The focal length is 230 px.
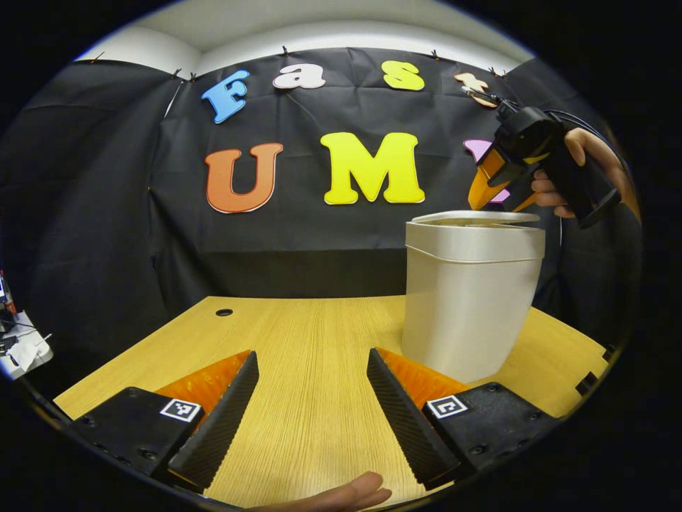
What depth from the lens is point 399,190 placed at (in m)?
0.697

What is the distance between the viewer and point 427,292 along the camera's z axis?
29.5 cm

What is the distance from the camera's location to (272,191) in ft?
2.245

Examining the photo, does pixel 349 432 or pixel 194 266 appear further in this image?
pixel 194 266

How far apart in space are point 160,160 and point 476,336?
105.4 cm

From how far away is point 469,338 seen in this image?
24.4cm

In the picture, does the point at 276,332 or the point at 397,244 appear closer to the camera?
the point at 276,332

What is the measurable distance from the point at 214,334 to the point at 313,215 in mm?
480

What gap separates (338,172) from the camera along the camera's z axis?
0.689m

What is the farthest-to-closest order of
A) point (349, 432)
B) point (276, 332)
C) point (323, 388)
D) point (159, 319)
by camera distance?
1. point (159, 319)
2. point (276, 332)
3. point (323, 388)
4. point (349, 432)

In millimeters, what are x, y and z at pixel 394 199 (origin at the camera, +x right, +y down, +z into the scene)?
(176, -206, 699)

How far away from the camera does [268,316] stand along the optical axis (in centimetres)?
54.4

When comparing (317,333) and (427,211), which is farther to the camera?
(427,211)

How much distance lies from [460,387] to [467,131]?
97.2 cm

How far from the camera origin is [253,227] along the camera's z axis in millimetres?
685

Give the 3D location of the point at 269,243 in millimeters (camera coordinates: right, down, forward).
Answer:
(-225, -46, 691)

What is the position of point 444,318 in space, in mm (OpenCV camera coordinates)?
(131, 87, 254)

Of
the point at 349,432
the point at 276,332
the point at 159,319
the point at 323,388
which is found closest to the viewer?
the point at 349,432

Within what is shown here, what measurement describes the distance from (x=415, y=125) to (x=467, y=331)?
2.620 feet

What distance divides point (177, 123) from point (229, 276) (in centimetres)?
75.1

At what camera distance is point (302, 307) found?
2.029 ft

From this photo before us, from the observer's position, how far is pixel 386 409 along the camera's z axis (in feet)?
0.311

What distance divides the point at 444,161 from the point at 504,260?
24.81 inches
